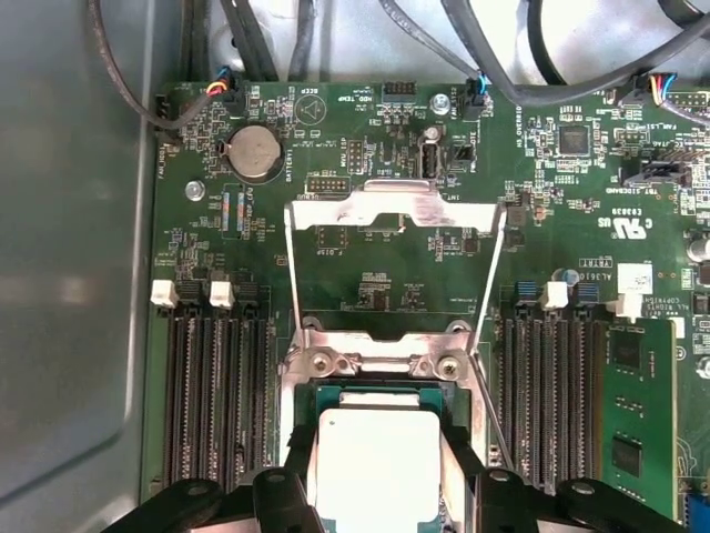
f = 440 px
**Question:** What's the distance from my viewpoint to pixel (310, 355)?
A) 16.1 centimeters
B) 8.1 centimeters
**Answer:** A) 16.1 centimeters

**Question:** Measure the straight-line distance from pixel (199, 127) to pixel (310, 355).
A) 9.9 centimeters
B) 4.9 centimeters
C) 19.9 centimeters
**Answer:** A) 9.9 centimeters

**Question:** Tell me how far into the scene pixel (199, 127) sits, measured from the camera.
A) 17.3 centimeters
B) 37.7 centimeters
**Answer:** A) 17.3 centimeters

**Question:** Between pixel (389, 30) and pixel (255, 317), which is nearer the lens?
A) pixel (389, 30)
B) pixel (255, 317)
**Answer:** B) pixel (255, 317)

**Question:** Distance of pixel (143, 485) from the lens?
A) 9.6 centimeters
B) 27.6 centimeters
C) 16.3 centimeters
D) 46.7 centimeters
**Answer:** C) 16.3 centimeters

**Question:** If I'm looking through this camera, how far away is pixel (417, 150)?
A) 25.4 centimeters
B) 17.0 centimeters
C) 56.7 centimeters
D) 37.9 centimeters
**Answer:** B) 17.0 centimeters

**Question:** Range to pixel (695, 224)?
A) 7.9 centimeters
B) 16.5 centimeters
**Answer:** B) 16.5 centimeters

